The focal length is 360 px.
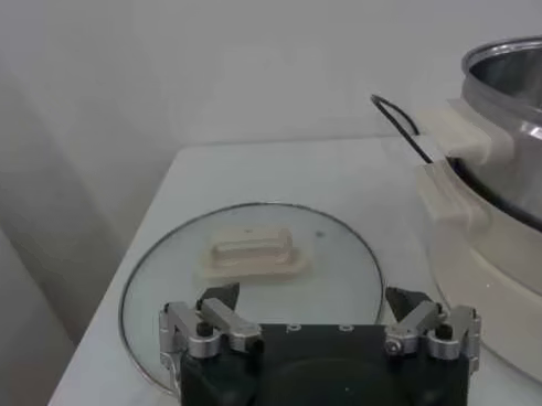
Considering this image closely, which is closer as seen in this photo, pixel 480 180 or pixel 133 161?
pixel 480 180

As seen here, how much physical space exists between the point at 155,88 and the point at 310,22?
0.919 feet

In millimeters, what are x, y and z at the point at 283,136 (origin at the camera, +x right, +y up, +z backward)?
(23, 123, -672)

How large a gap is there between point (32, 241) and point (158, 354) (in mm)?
630

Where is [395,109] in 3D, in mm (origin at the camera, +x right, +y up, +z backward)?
(224, 167, -639)

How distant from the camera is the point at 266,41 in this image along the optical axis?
582 mm

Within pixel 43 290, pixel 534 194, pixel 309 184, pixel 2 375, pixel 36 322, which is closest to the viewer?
pixel 534 194

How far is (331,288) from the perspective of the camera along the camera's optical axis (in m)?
0.379

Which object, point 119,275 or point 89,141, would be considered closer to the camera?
point 119,275

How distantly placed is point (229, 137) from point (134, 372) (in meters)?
0.440

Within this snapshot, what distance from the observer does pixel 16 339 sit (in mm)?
659

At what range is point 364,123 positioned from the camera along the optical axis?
2.158 ft

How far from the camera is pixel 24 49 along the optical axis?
0.596m

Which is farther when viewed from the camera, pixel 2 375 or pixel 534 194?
pixel 2 375

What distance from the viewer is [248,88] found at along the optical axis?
62.5 centimetres

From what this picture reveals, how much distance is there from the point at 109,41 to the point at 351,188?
443 mm

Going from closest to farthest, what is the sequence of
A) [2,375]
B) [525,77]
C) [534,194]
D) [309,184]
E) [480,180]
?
1. [534,194]
2. [480,180]
3. [525,77]
4. [309,184]
5. [2,375]

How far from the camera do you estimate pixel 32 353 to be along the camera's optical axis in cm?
69.6

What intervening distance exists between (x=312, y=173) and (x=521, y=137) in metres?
0.370

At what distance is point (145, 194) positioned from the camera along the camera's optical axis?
2.438 feet

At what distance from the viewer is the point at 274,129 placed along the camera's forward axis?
66.6 cm

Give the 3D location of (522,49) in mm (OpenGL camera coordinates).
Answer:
(244, 149, -334)

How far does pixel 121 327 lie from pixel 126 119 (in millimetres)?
414
